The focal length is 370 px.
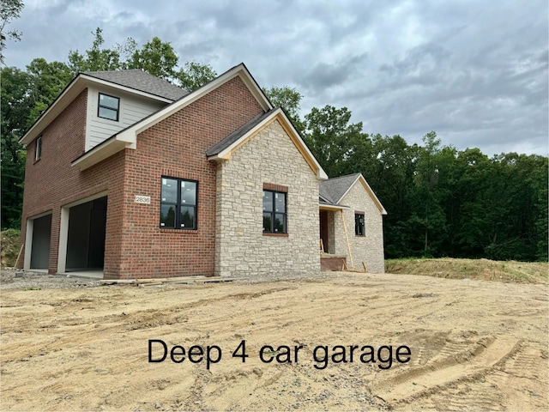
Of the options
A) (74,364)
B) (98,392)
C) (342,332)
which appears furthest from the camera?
(342,332)

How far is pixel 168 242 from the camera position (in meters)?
10.8

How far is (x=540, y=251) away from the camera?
104 ft

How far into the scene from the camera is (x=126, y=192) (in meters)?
10.1

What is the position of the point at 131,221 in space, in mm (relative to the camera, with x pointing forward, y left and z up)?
(10086, 3942, -438)

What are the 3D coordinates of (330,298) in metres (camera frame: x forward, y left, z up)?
(7.43, -1.14, -1.87)

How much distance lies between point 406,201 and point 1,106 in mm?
40169

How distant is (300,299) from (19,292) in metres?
6.02

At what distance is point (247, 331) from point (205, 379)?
1.54 m

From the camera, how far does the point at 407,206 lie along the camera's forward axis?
1555 inches

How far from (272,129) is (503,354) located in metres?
10.5

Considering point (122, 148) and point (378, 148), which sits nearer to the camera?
point (122, 148)

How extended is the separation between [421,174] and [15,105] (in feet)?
135

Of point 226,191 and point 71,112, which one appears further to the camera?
point 71,112

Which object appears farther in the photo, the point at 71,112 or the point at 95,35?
the point at 95,35

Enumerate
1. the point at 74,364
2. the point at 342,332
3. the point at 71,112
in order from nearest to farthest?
1. the point at 74,364
2. the point at 342,332
3. the point at 71,112

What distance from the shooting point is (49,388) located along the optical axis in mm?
2902

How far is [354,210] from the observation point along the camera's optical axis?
78.4 ft

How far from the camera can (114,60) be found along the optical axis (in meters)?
33.3

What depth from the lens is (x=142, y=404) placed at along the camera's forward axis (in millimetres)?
2672

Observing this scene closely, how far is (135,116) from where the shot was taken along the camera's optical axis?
1338 centimetres

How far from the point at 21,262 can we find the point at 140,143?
12432 millimetres

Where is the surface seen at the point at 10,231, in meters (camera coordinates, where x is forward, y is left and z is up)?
(23.66, 17.07, -1.64)
